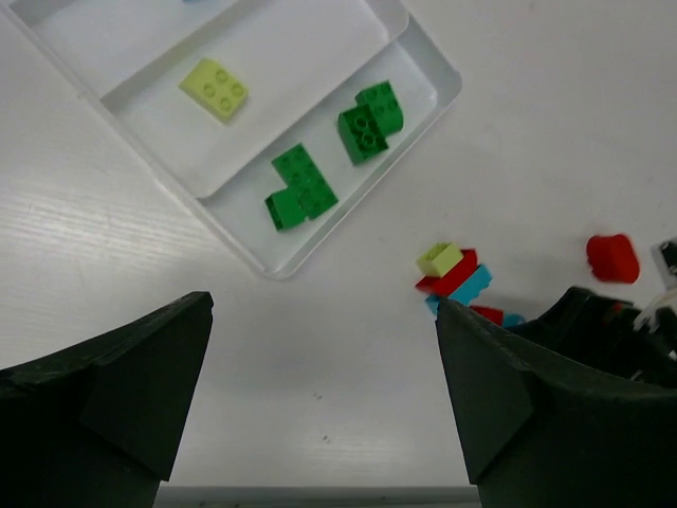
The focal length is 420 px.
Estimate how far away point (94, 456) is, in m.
0.081
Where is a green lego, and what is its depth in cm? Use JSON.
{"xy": [379, 97], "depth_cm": 38.7}
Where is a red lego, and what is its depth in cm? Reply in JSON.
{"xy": [611, 258], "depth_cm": 47.7}
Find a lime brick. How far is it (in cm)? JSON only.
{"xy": [209, 85], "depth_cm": 33.4}
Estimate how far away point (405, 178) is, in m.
0.420
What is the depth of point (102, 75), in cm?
32.3
